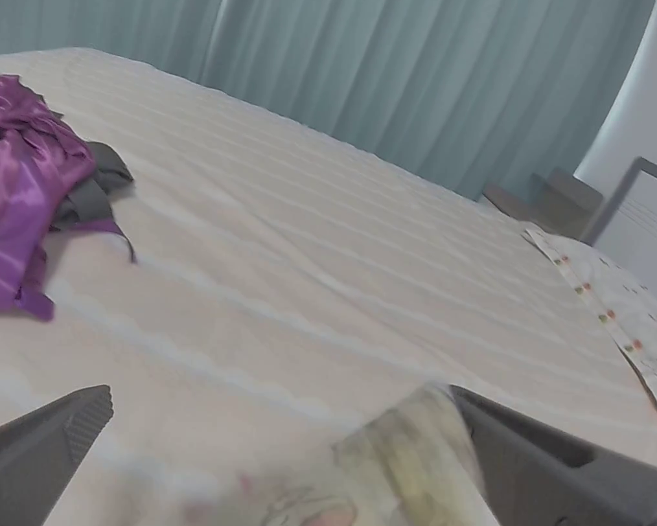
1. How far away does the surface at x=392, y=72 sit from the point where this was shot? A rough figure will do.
1.14 m
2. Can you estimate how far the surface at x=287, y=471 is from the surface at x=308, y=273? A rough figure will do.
0.20 m
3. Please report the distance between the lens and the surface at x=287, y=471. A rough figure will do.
0.18 m
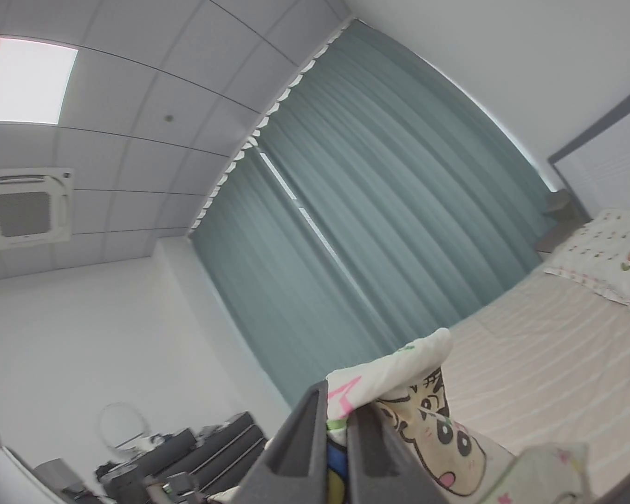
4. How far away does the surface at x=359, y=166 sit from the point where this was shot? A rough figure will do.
1.87 m
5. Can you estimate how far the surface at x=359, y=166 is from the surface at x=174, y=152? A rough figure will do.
1.75 m
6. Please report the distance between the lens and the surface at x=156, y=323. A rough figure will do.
2.56 m
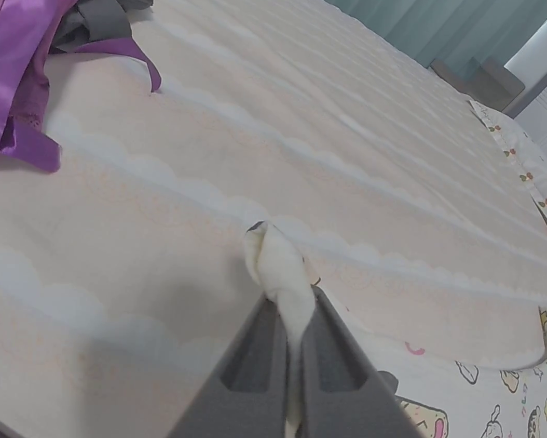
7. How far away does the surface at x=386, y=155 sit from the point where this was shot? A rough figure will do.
0.26 m
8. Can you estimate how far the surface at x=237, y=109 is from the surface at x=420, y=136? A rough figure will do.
0.30 m
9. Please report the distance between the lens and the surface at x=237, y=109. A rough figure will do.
0.19 m
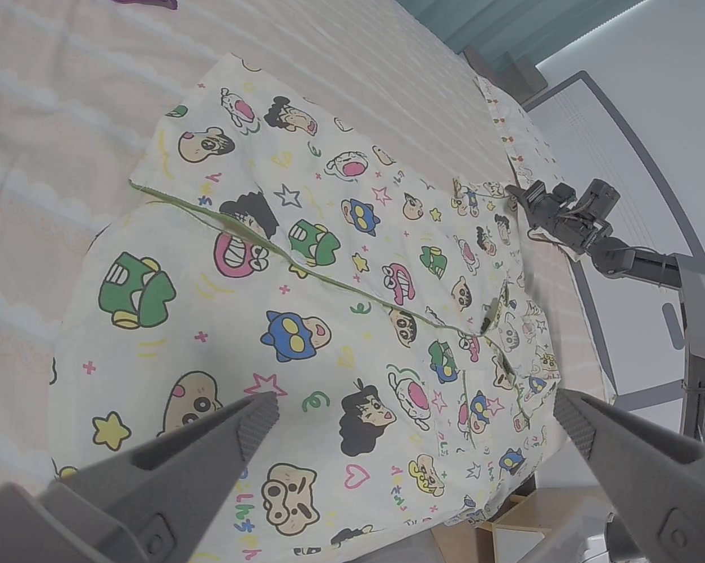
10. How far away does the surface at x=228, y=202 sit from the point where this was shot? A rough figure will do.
0.22 m
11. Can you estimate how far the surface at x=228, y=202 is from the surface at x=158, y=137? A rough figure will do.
0.09 m
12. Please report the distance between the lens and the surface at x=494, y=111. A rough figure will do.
0.87 m
